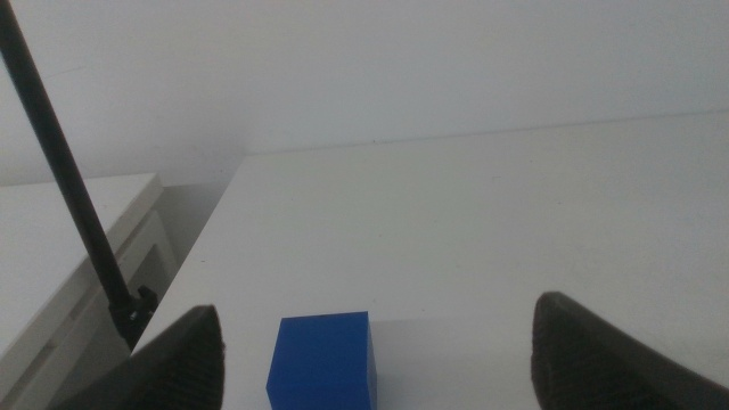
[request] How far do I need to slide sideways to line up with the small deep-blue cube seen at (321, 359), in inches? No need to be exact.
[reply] Maybe 1in to the left.
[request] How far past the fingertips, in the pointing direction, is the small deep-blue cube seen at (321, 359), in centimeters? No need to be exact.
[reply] 12cm from the fingertips.
